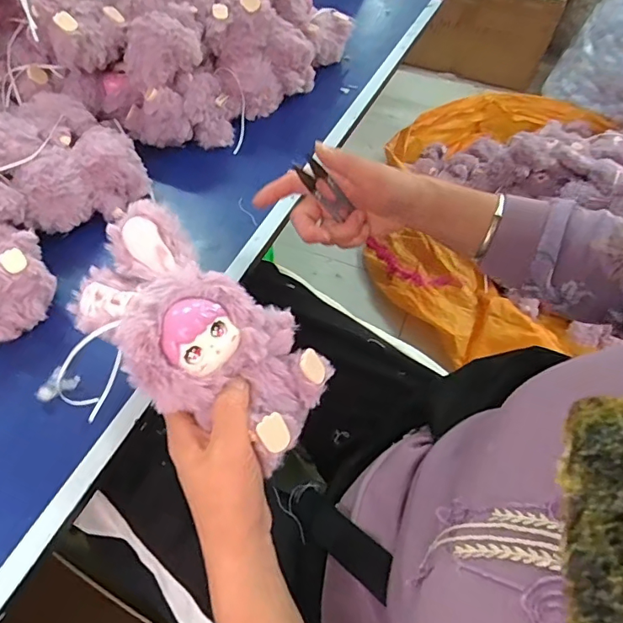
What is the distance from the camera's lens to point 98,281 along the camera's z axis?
0.384 m

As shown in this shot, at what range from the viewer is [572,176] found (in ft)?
3.838

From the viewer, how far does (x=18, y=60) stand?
21.15 inches

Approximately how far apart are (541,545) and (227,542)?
0.587 feet

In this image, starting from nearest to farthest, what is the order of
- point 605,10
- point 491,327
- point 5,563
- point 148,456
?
1. point 5,563
2. point 148,456
3. point 491,327
4. point 605,10

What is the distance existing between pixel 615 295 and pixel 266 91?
0.468 meters

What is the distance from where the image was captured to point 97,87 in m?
0.582

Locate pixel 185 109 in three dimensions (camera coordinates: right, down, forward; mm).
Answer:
(-156, -249, 578)

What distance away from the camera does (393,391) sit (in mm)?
556

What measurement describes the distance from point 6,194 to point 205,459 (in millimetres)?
353

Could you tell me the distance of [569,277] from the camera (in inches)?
17.98

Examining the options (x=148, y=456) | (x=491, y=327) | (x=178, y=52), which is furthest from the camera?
(x=491, y=327)

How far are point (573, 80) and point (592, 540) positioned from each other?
166.9cm

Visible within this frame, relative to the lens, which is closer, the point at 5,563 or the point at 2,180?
the point at 5,563

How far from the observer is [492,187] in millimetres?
1234

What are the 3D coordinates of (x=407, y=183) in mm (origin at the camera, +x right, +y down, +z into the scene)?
(83, -114, 439)

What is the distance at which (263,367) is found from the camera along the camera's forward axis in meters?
0.355

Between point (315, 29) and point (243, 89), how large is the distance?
0.161m

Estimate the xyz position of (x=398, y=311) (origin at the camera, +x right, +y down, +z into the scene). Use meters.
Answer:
(0.179, -0.003, 1.060)

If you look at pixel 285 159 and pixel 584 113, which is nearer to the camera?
pixel 285 159

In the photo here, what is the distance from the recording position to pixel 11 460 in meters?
0.394

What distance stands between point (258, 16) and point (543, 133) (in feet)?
3.007

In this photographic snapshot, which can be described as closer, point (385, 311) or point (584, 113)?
point (385, 311)
